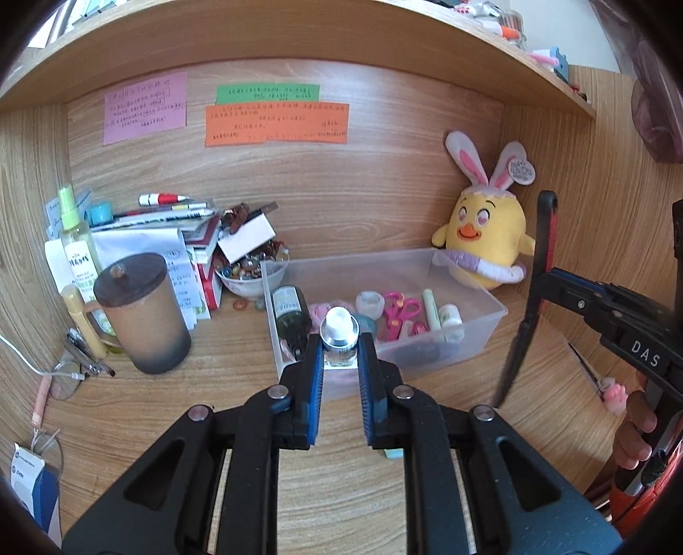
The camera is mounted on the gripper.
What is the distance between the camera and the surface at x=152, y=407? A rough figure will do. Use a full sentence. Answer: In this image, the depth of the surface at x=152, y=407 is roughly 19 cm.
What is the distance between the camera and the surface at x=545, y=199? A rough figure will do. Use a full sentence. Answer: In this image, the depth of the surface at x=545, y=199 is roughly 13 cm.
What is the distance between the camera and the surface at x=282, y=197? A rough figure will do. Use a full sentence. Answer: In this image, the depth of the surface at x=282, y=197 is roughly 38 cm.
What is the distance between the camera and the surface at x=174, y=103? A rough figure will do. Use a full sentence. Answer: In this image, the depth of the surface at x=174, y=103 is roughly 25 cm.
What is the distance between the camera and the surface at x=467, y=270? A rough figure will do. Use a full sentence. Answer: In this image, the depth of the surface at x=467, y=270 is roughly 38 cm.
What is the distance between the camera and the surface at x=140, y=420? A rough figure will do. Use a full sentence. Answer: In this image, the depth of the surface at x=140, y=420 is roughly 18 cm.
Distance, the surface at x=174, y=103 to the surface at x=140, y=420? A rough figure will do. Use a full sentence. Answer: Between the surface at x=174, y=103 and the surface at x=140, y=420, the distance is 40 cm.
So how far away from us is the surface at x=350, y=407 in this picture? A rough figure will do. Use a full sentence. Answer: Relative to the camera, the surface at x=350, y=407 sits at a depth of 23 cm.
